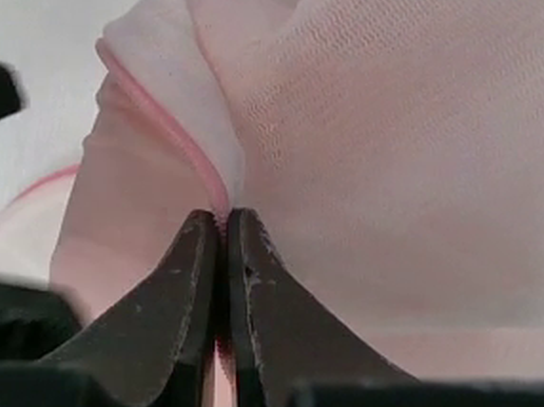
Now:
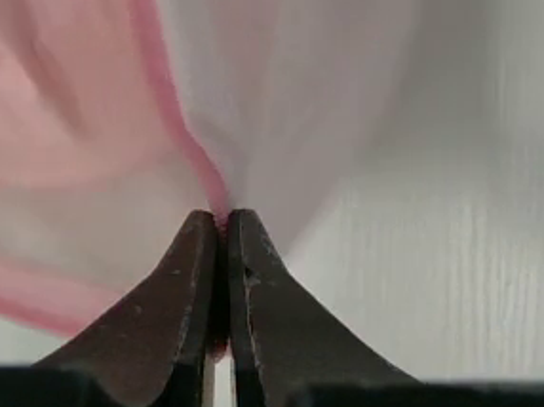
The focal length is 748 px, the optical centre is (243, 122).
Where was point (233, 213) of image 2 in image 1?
on the gripper
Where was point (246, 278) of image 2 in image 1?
on the gripper
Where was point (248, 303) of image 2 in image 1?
on the gripper
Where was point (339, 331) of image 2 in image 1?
on the gripper
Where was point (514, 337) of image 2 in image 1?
out of view
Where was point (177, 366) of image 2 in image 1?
on the gripper
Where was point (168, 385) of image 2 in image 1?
on the gripper
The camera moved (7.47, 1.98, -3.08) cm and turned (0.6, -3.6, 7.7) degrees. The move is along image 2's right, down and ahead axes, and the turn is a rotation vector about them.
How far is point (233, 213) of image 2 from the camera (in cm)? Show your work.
Same point in image 1: it moves with the camera, so can't triangulate
Depth ≈ 13.8 cm
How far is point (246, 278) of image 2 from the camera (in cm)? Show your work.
Same point in image 1: it moves with the camera, so can't triangulate
Depth ≈ 10.5 cm
